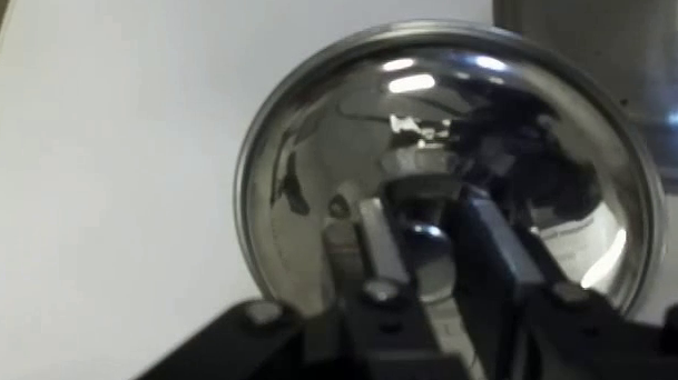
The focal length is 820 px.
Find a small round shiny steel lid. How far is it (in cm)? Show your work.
Position in the image: (433, 96)
Edges: (238, 167), (652, 166)
Apparent span = sqrt((652 - 238)^2 + (167 - 166)^2) = 414 px
Actual span: about 9.3 cm
Depth = focal length * actual span / apparent span = 820 * 9.3 / 414 = 18.4 cm
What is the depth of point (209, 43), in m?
0.263
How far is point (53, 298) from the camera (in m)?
0.314
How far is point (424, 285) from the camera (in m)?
0.165
